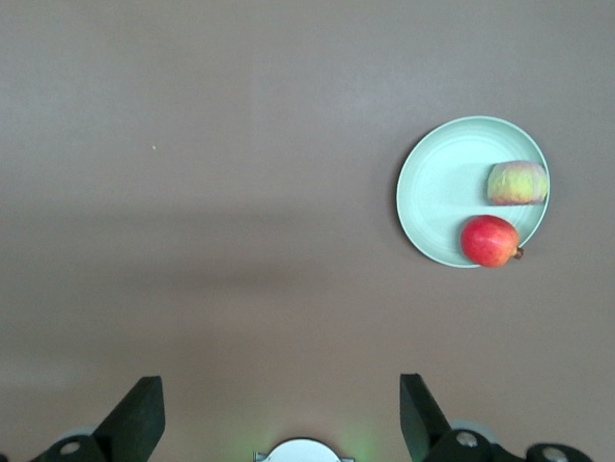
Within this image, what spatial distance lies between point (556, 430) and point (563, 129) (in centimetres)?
51.3

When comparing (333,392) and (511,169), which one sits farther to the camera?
(333,392)

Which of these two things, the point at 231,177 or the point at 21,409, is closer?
the point at 231,177

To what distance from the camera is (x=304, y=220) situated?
641 millimetres

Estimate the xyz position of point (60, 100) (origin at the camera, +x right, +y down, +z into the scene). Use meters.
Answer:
(-0.386, -0.204, 0.625)

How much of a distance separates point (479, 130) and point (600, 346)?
415mm

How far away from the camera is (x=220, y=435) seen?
0.735 metres

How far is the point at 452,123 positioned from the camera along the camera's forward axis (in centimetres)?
58.7

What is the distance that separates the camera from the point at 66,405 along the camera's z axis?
74.0 cm

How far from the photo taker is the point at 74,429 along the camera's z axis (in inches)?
29.54

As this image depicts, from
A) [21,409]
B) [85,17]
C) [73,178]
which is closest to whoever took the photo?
[85,17]

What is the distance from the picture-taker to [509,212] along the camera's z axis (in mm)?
615

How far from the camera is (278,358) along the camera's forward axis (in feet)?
2.278

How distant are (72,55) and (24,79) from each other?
8.8 centimetres

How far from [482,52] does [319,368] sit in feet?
1.830

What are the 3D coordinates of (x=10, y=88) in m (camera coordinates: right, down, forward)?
(-0.464, -0.222, 0.626)

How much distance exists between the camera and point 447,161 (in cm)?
60.6

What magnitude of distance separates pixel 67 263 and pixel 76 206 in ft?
0.336

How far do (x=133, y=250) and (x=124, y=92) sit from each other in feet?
0.824

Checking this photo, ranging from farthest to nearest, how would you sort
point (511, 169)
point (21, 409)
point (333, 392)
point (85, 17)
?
point (21, 409), point (333, 392), point (85, 17), point (511, 169)

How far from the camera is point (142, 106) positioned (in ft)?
2.031

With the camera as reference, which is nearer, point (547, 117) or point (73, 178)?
point (547, 117)

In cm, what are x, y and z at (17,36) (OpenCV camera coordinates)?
(-44.1, -29.5, 61.0)
